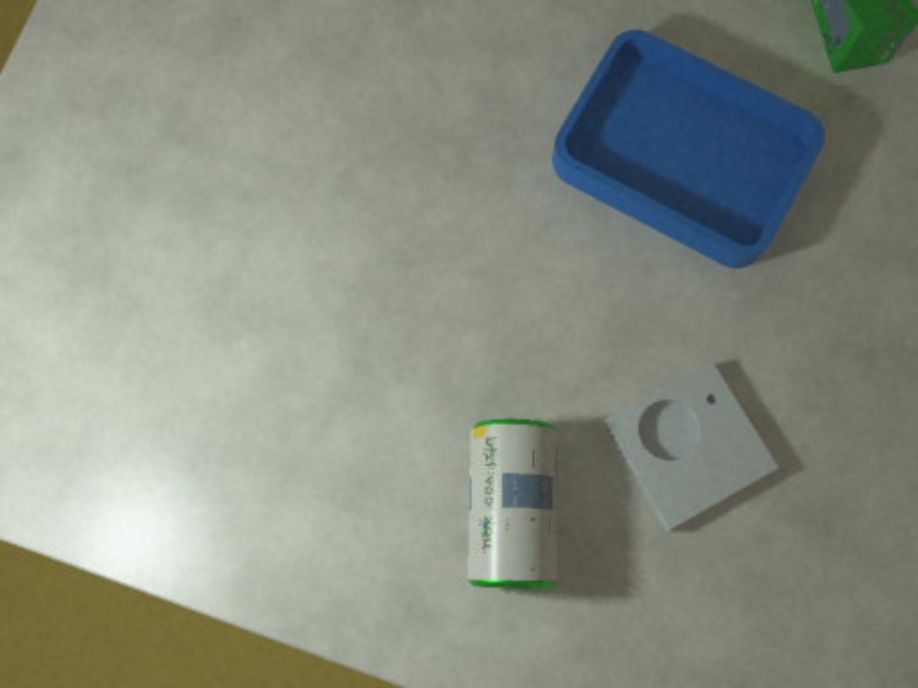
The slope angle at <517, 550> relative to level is 4 deg.
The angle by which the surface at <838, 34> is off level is 90 deg.
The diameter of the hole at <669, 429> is 4.9cm.
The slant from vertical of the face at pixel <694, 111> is 90 deg.
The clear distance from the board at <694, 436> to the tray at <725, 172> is 8.6cm.
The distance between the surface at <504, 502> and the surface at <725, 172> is 34.4cm.
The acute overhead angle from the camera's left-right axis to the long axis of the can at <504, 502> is 89 deg.
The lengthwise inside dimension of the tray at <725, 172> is 17.9cm.
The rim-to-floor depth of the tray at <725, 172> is 2.7cm.
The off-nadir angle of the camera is 14 deg.
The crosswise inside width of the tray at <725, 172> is 12.5cm.
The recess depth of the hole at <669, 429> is 1.3cm.
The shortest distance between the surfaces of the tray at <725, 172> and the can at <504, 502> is 19.5cm.
